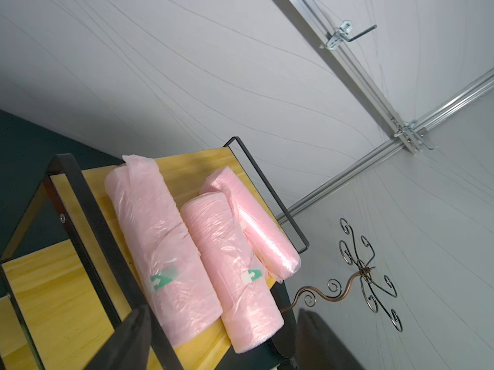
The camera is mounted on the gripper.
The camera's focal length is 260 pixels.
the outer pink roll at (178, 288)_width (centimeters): 5
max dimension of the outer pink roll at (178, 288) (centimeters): 14
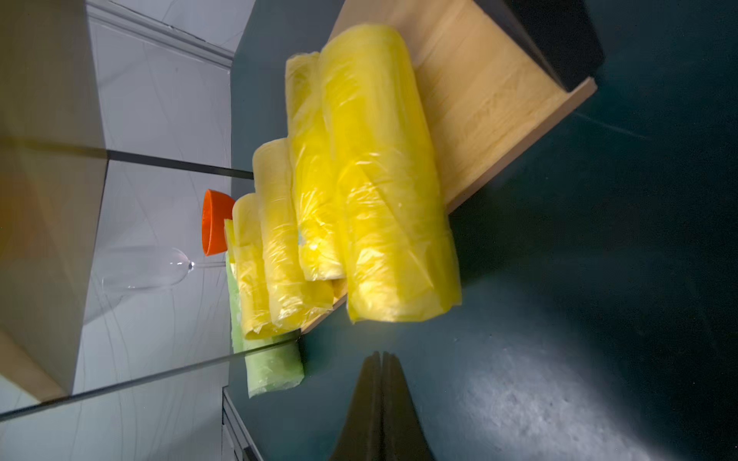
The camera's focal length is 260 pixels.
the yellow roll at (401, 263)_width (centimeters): 5
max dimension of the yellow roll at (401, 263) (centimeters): 14
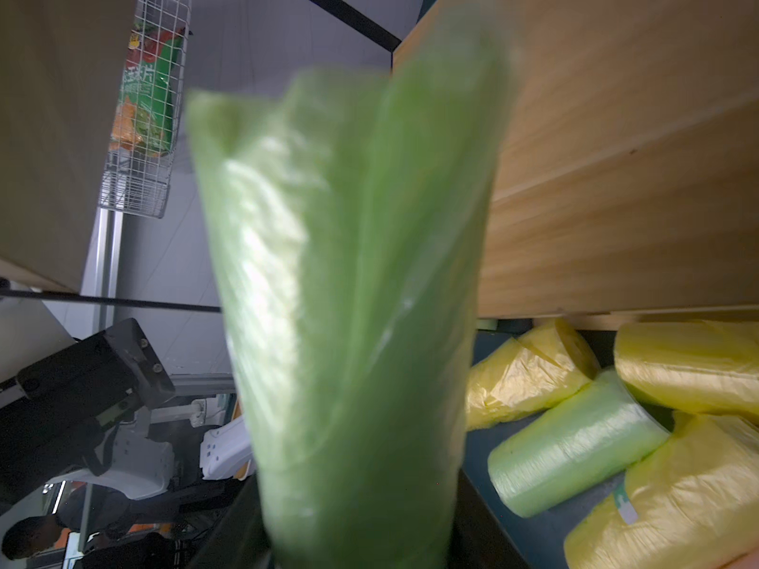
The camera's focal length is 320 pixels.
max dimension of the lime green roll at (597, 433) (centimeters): 12
